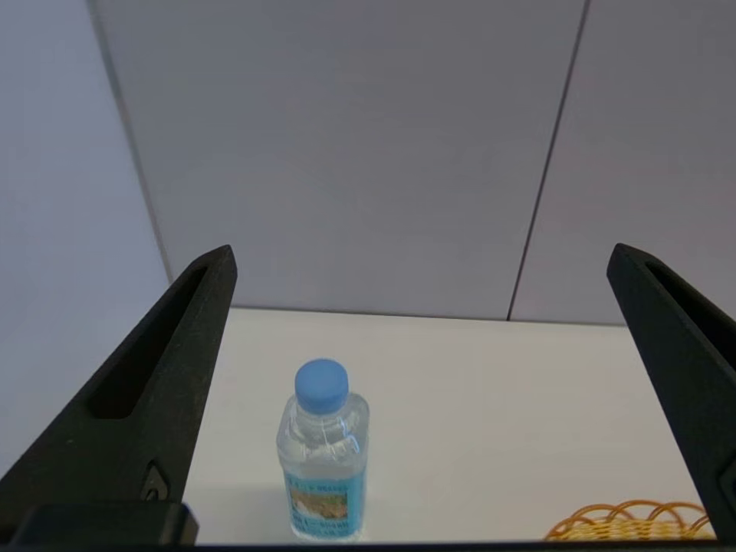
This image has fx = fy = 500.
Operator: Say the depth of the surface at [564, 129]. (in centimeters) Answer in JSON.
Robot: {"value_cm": 45.8}
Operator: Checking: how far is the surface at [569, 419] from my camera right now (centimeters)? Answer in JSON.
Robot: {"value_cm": 48.9}
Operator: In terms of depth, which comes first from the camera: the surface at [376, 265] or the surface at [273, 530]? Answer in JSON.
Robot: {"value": "surface at [273, 530]"}
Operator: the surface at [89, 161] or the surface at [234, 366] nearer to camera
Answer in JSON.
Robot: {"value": "surface at [89, 161]"}
